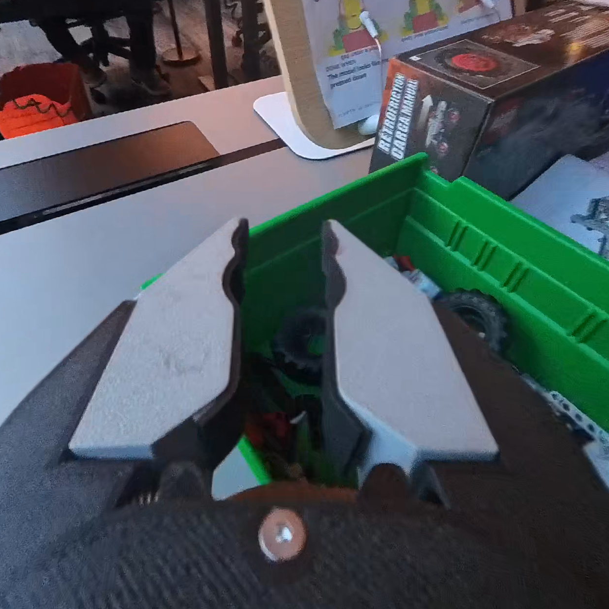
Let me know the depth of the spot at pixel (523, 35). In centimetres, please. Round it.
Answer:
32cm
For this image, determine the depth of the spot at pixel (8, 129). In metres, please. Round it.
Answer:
1.39m
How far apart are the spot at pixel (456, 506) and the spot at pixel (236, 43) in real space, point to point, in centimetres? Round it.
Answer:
299cm
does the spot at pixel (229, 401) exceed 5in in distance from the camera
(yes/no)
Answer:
No
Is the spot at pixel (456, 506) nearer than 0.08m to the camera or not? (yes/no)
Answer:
Yes
